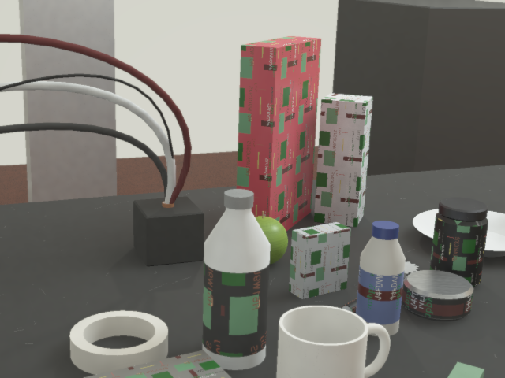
the jar grip opening (m) ... 0.065
the jar longest visible dimension (m) ... 0.103
depth to the box near [278, 125] (m) ... 1.120
distance from camera to the can (m) ... 0.915
